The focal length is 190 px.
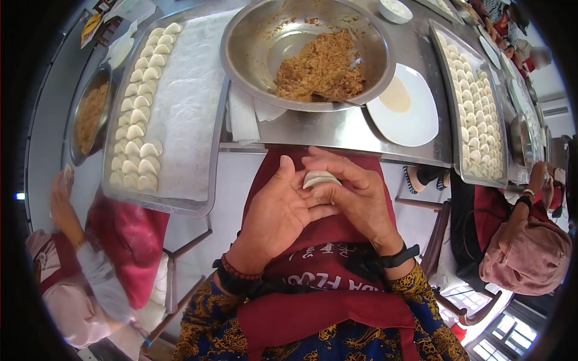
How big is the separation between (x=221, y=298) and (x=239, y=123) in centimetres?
27.2

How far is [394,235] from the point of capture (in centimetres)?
23.0

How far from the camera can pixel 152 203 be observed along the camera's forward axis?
25.1cm

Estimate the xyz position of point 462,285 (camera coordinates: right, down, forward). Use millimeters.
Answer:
(698, 441, 452)

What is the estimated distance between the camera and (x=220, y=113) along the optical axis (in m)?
0.254

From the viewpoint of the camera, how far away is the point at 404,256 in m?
0.228

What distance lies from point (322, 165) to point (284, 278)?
196mm

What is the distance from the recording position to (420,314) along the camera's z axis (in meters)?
0.183

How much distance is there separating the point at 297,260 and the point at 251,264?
10.1 centimetres

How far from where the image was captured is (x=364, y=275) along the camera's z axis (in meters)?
0.255

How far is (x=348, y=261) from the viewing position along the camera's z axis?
0.854 feet

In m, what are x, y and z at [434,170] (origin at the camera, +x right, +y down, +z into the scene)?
(0.641, -0.052, 0.698)

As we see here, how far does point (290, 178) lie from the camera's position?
220mm

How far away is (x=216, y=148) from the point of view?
0.254 meters

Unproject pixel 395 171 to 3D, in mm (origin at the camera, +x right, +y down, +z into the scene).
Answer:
(555, -63, 957)
